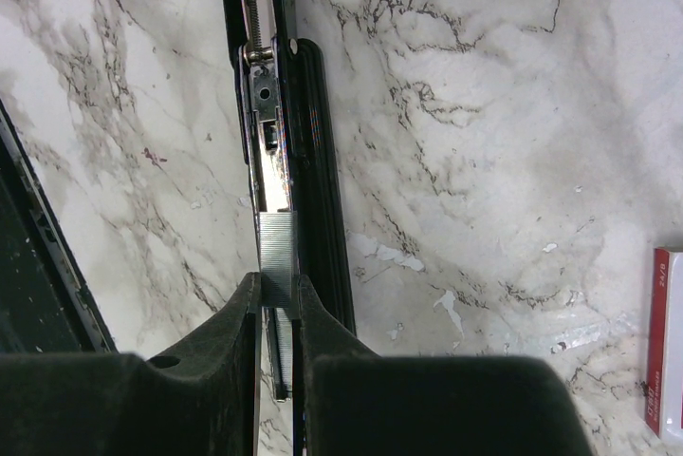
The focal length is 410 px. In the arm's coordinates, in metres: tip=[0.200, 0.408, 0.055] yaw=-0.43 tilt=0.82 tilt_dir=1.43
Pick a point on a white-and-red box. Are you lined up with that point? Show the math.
White-and-red box: pixel (672, 342)
Spot straight below the gripper: (312, 262)
Error right in the image ≈ 0.133 m
Error up in the image ≈ -0.021 m
Image right, in the arm's axes = (cos(yaw), sin(yaw)) = (cos(-0.43), sin(-0.43)) = (0.909, -0.417)
Image up, in the arm's axes = (-sin(yaw), cos(yaw)) = (0.417, 0.909)
Move = error right × image right + error up × image up = 0.133 × (0.909, -0.417) + (-0.021) × (0.417, 0.909) = (0.112, -0.075) m
New position = tip + move = (0.200, 0.408) + (0.112, -0.075) = (0.312, 0.333) m
Length of the move = √(0.112² + (-0.075)²) = 0.135 m
Lined up (within 0.02 m)? 0.135 ≥ 0.02, so no
